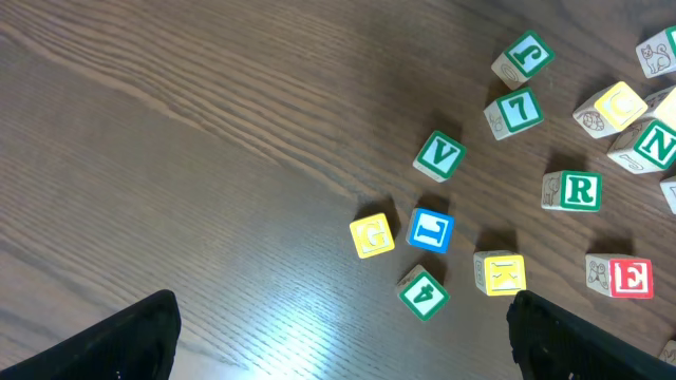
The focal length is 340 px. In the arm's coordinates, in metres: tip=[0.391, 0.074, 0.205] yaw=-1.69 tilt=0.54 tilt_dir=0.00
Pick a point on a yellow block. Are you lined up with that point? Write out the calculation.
Yellow block: at (370, 228)
Going straight down, the gripper lands at: (354, 249)
Offset right in the picture ≈ 0.013 m
Offset up in the picture ≈ 0.018 m
Picture right, in the arm's axes = (cos(yaw), sin(yaw)) = (cos(-1.69), sin(-1.69)) = (-0.119, -0.993)
Picture up, in the arm's axes = (-sin(yaw), cos(yaw)) = (0.993, -0.119)
Move = offset right × picture right + offset up × picture up = 0.013 × (-0.119, -0.993) + 0.018 × (0.993, -0.119) = (0.016, -0.015) m
Target = tip + move = (0.391, 0.074) + (0.016, -0.015) = (0.407, 0.059) m
Length of the move = √(0.016² + (-0.015)²) = 0.022 m
Lined up (within 0.02 m)? 0.022 ≥ 0.02, so no
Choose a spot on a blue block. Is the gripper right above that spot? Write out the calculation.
Blue block: at (430, 228)
Going straight down, the gripper lands at: (354, 249)
Offset right in the picture ≈ 0.060 m
Offset up in the picture ≈ 0.018 m
Picture right, in the arm's axes = (cos(yaw), sin(yaw)) = (cos(-1.69), sin(-1.69)) = (-0.119, -0.993)
Picture up, in the arm's axes = (-sin(yaw), cos(yaw)) = (0.993, -0.119)
Move = offset right × picture right + offset up × picture up = 0.060 × (-0.119, -0.993) + 0.018 × (0.993, -0.119) = (0.011, -0.062) m
Target = tip + move = (0.391, 0.074) + (0.011, -0.062) = (0.402, 0.012) m
Length of the move = √(0.011² + (-0.062)²) = 0.063 m
Lined up (within 0.02 m)? 0.063 ≥ 0.02, so no
